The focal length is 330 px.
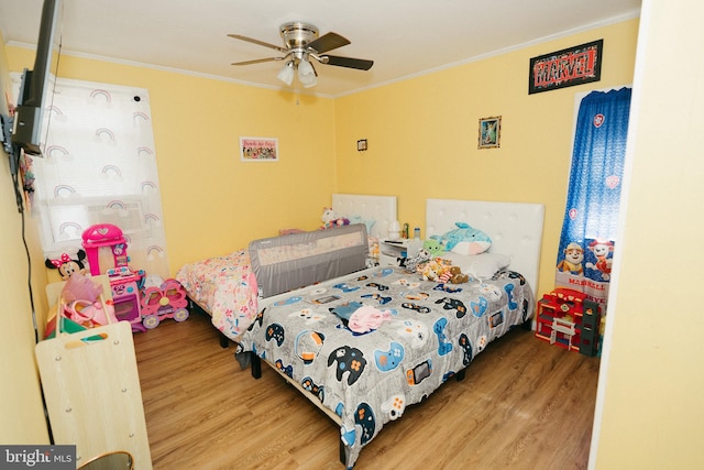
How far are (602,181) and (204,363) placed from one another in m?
3.46

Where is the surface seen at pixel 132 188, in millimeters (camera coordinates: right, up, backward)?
(-2190, 461, -3299)

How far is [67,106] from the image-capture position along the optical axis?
291cm

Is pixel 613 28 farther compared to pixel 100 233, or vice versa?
pixel 100 233

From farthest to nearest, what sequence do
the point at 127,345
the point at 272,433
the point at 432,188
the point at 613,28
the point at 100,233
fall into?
the point at 432,188, the point at 100,233, the point at 613,28, the point at 272,433, the point at 127,345

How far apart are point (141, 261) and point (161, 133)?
4.37ft

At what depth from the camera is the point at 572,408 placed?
6.75ft

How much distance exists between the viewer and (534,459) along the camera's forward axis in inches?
67.7

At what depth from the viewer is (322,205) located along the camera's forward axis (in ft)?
15.9

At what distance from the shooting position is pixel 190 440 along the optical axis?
1.90 metres

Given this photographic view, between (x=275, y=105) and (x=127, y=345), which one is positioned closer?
(x=127, y=345)

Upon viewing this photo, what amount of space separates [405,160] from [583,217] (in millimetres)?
1926

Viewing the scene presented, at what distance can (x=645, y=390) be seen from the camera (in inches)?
35.1

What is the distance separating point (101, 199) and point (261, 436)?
269 centimetres

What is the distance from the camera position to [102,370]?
1.43 m

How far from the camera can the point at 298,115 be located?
14.4 ft

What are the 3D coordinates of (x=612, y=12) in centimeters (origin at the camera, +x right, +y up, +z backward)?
(183, 157, -233)

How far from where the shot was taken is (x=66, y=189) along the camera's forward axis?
9.78ft

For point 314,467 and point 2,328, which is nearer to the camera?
point 2,328

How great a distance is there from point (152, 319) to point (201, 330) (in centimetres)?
53

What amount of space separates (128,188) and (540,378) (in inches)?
156

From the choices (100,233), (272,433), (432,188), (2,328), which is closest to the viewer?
(2,328)

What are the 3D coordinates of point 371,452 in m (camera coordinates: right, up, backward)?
(0.10, -1.17, -1.78)
